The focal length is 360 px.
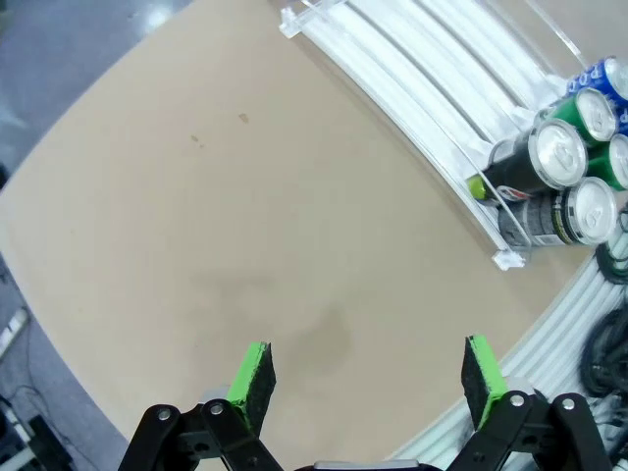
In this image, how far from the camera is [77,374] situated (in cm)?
35.6

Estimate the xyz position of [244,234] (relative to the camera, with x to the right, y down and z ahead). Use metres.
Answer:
(-0.070, -0.005, 0.363)

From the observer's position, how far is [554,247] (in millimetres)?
368

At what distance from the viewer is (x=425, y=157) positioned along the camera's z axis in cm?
36.6

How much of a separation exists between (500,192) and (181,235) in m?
0.32

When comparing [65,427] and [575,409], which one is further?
[65,427]

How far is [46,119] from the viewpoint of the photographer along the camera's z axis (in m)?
1.24

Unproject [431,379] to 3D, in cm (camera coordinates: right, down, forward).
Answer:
(13.3, 15.7, 36.4)

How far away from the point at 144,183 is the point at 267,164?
0.14 metres

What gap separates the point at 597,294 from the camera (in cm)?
52.0

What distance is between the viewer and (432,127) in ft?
1.18

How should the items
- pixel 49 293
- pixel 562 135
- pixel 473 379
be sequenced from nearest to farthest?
pixel 473 379 → pixel 562 135 → pixel 49 293

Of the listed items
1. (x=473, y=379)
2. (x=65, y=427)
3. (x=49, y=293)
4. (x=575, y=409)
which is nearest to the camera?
(x=575, y=409)

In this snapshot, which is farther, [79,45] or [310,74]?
[79,45]

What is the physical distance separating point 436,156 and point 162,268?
0.32 m

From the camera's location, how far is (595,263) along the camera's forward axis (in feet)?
1.71

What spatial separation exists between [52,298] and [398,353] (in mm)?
423

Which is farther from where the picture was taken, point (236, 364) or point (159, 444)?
point (236, 364)

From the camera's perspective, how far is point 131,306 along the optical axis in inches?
14.17

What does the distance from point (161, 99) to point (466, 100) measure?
0.35 meters

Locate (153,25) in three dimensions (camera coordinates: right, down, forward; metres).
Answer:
(-0.706, -0.948, 1.262)

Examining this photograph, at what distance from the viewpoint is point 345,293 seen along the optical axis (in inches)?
14.32

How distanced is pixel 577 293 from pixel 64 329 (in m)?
0.81
